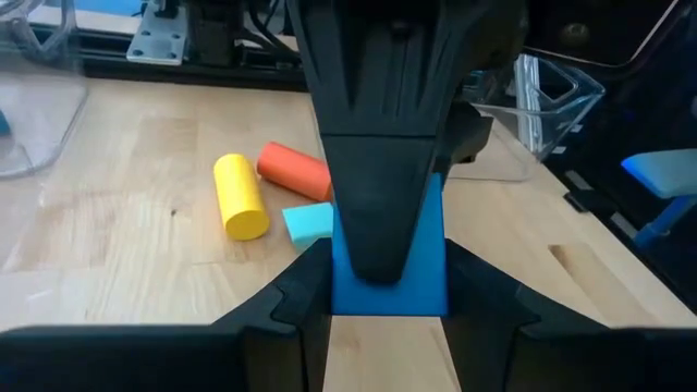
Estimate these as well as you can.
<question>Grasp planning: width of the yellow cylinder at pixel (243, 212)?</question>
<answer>~2.7 cm</answer>
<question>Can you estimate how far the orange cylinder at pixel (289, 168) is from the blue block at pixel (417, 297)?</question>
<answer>~20.1 cm</answer>
